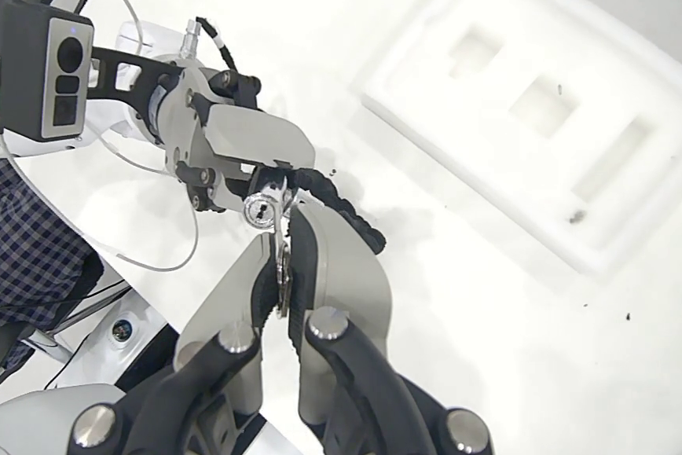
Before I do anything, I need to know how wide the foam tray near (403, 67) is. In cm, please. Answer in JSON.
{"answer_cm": 21.9}
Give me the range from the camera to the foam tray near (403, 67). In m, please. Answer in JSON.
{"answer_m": 0.403}
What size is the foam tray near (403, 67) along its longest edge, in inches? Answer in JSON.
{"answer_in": 12.7}
